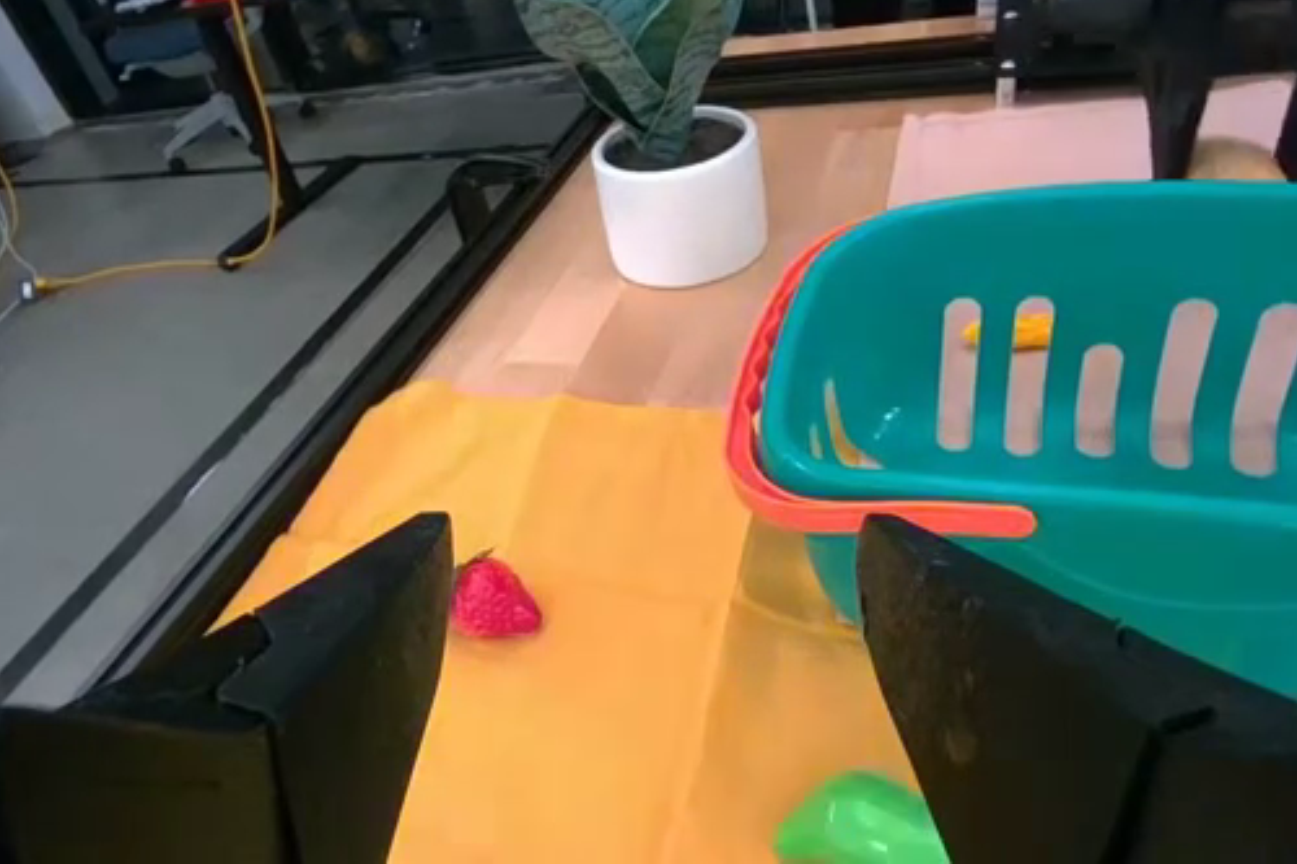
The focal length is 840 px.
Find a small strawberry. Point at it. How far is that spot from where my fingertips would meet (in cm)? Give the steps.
Where the fingertips would meet: pixel (660, 552), depth: about 11.0 cm
Small strawberry: pixel (491, 608), depth: about 31.1 cm
Forward = object depth - fingertip depth = 31.1 - 11.0 = 20.1 cm
Right of the fingertips: about -4.4 cm
Down from the fingertips: about 5.6 cm
Total distance = sqrt(forward^2 + right^2 + down^2) = sqrt(20.1^2 + (-4.4)^2 + 5.6^2) = 21.3 cm
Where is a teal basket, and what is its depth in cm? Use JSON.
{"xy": [1241, 556], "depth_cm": 18.1}
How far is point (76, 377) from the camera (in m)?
2.34
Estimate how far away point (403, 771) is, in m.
0.09
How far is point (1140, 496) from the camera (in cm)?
18.5
